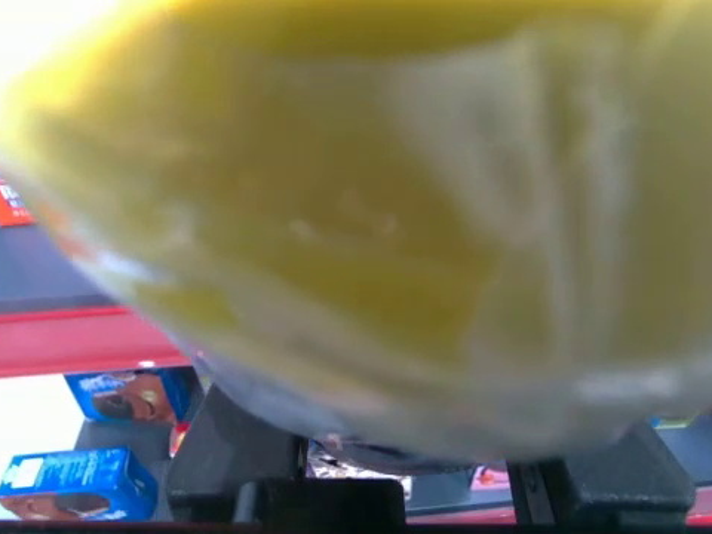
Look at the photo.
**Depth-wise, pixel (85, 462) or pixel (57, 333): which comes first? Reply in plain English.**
Pixel (57, 333), by the look of it.

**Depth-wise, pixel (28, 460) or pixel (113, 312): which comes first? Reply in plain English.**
Pixel (113, 312), by the look of it.

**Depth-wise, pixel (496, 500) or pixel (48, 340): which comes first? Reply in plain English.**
Pixel (48, 340), by the look of it.

